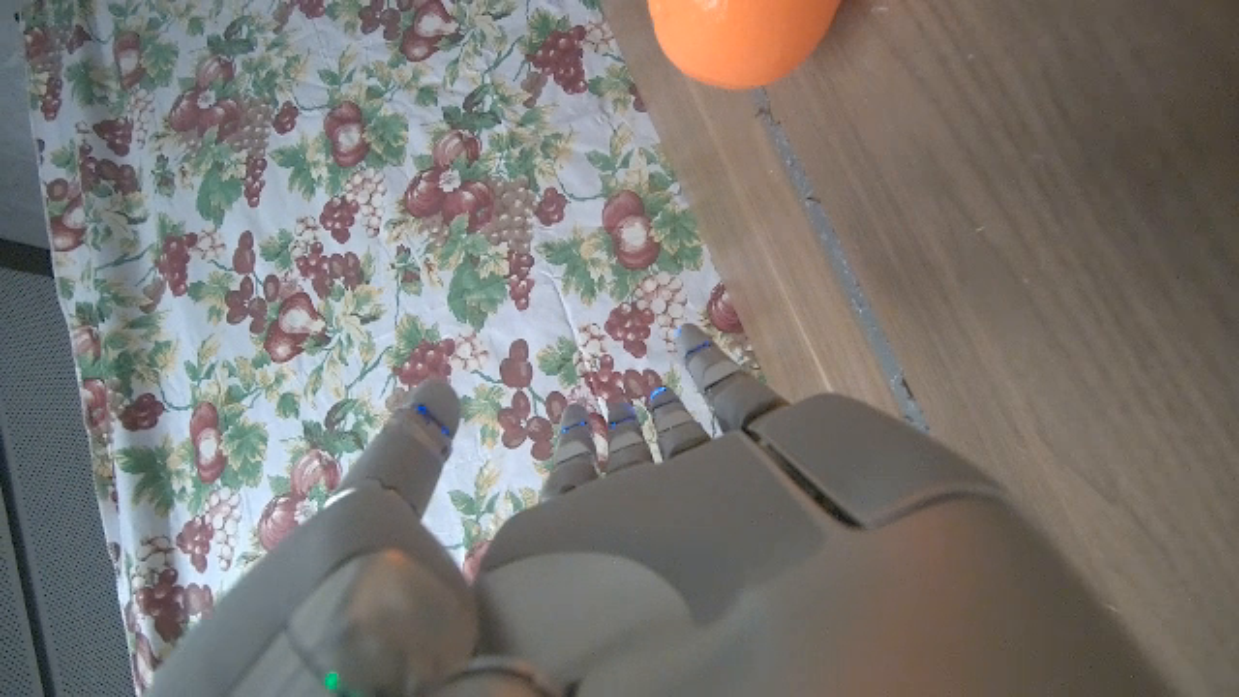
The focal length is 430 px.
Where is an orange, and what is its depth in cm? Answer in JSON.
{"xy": [738, 41], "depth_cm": 15.3}
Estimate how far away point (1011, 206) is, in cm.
13.9
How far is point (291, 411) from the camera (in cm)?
55.4
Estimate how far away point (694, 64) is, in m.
0.170
